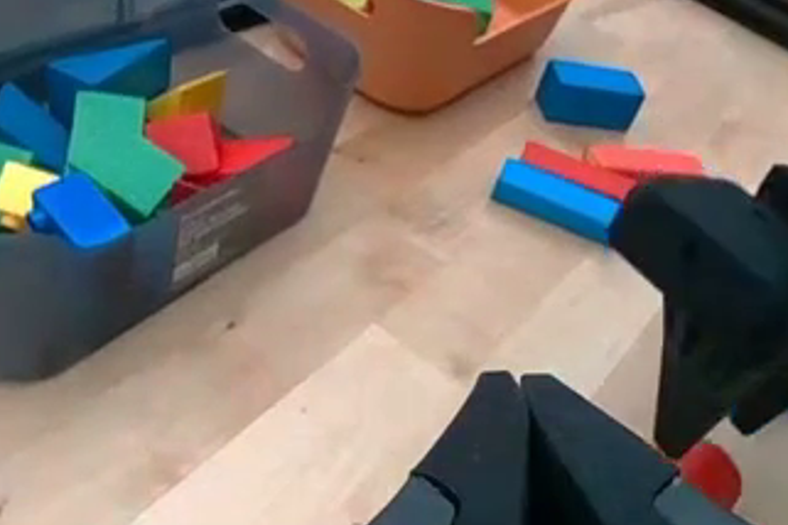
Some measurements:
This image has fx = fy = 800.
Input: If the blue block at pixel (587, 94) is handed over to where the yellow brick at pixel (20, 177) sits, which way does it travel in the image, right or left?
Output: Left
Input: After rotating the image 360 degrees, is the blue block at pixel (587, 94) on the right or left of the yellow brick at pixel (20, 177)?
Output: Right
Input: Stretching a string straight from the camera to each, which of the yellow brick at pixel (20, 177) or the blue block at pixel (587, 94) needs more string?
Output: The blue block
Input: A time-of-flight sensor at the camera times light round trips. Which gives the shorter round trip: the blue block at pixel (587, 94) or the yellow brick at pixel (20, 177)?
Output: The yellow brick
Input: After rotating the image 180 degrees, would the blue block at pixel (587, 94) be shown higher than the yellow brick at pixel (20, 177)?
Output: No
